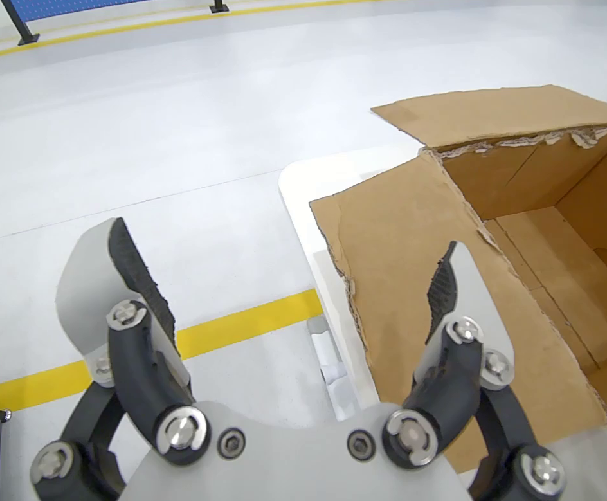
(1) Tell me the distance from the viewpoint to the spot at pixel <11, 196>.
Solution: 4.0 ft
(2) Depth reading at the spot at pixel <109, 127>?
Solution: 4.8 ft
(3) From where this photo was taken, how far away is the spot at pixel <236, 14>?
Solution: 7.2 ft
